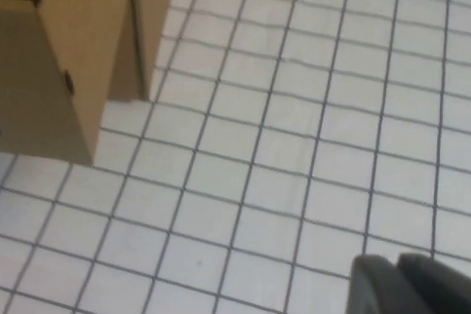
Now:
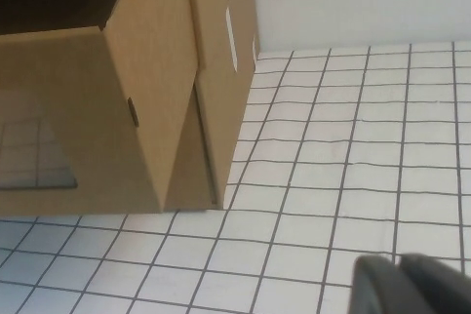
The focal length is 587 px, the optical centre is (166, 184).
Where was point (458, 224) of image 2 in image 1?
[375, 151]
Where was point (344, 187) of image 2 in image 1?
[273, 90]
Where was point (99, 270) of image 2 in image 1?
[16, 164]
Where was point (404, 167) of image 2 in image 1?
[334, 71]
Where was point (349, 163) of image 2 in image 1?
[282, 58]
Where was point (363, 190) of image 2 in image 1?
[291, 96]
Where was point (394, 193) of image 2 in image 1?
[320, 104]
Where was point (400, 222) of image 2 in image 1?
[321, 141]
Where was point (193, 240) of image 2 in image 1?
[117, 137]
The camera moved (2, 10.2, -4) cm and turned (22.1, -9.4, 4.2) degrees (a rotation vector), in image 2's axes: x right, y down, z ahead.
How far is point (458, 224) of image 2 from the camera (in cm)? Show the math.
In image 1: (375, 151)
Lens distortion: small
Corrected for the turn = (375, 151) rotated by (-22.1, 9.4, -4.2) degrees = (512, 370)
Parallax in y = 370 − 224 = 146 px
Pixels from centre = 370 − 184 = 186 px
Depth = (focal length × move down − pixels from centre × move ahead) / parallax = (587 × 10.2 − 186 × (-4)) / 146 = (5987.4 − (-744)) / 146 = 6731.4 / 146 = 46.1 cm
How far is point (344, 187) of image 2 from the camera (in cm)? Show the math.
In image 1: (273, 90)
Lens distortion: small
Corrected for the turn = (273, 90) rotated by (-22.1, 9.4, -4.2) degrees = (380, 309)
Parallax in y = 309 − 187 = 122 px
Pixels from centre = 309 − 184 = 125 px
Depth = (focal length × move down − pixels from centre × move ahead) / parallax = (587 × 10.2 − 125 × (-4)) / 122 = (5987.4 − (-500)) / 122 = 6487.4 / 122 = 53.2 cm
